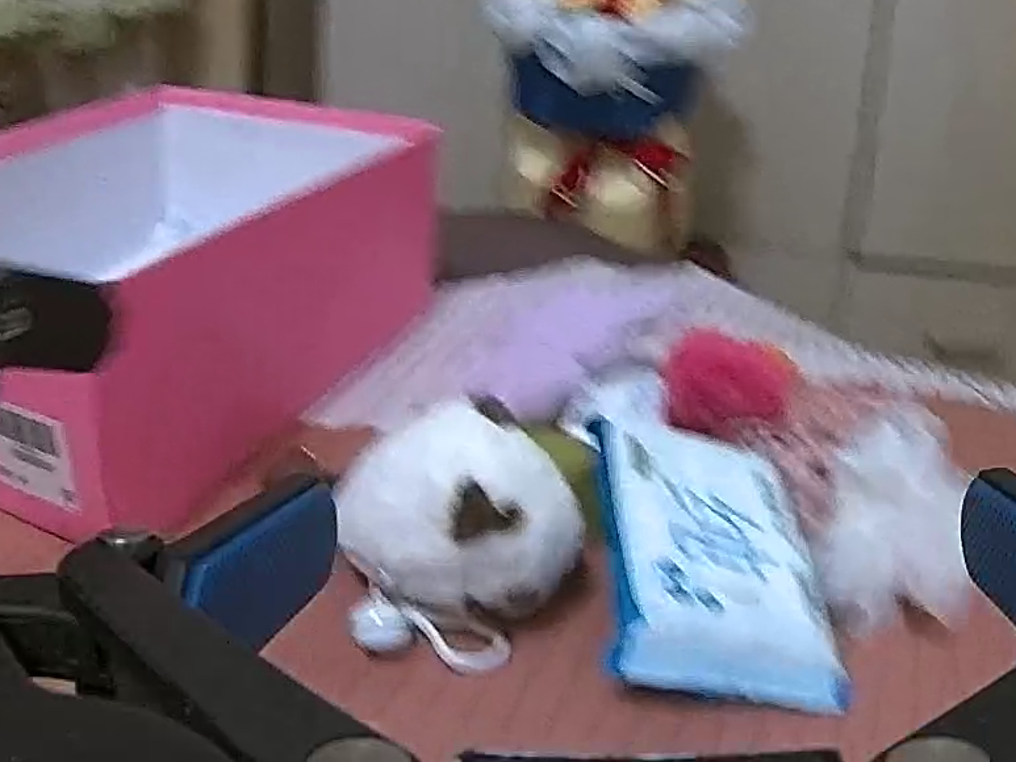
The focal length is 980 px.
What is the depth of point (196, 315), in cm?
32.4
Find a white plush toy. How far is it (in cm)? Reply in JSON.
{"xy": [460, 515], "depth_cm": 28.0}
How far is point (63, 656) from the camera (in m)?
0.07
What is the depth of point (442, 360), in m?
0.50
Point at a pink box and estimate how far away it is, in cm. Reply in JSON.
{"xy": [255, 237], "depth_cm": 35.6}
